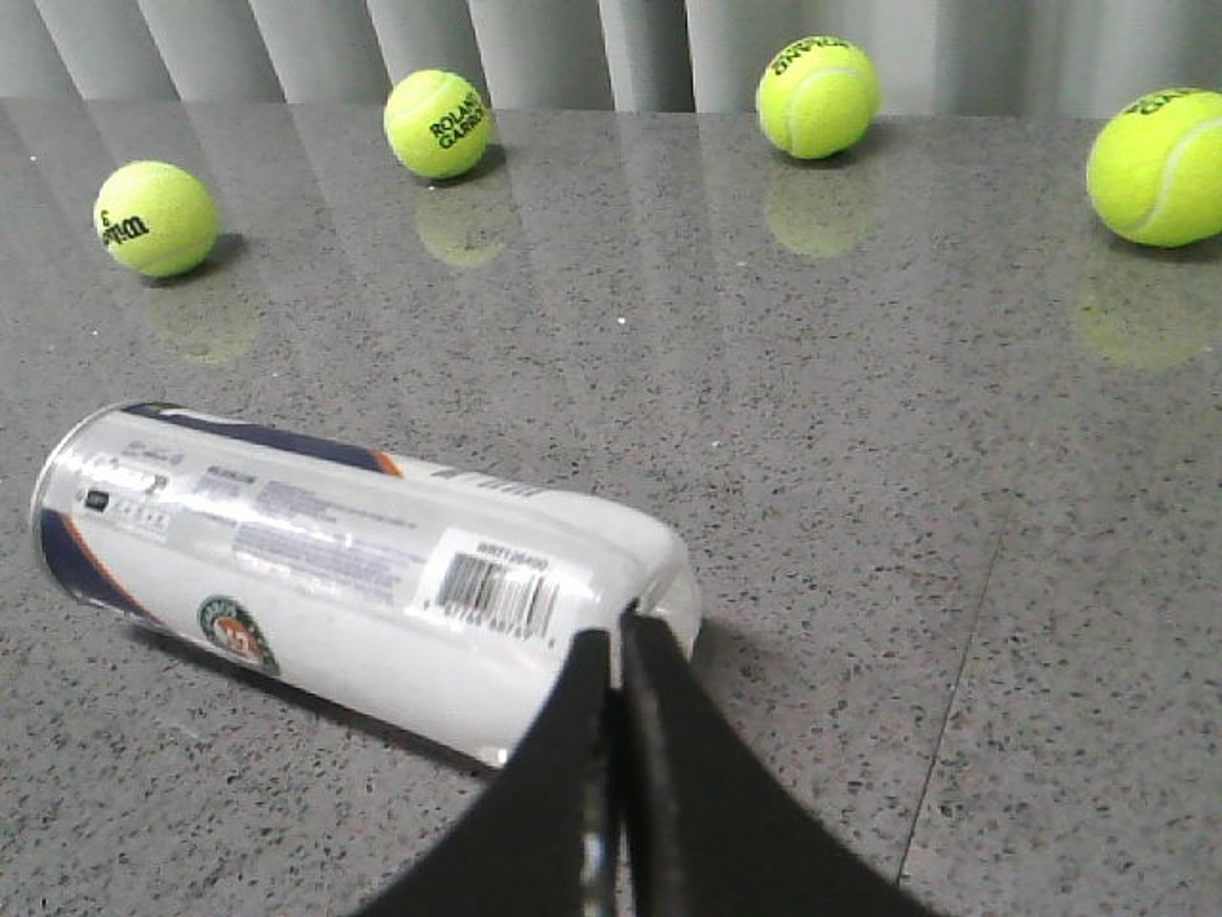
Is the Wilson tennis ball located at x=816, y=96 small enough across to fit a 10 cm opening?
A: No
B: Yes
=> B
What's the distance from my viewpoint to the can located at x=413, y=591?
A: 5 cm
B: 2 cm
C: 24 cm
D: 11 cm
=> C
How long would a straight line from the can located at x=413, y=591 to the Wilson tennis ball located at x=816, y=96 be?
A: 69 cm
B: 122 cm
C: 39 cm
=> C
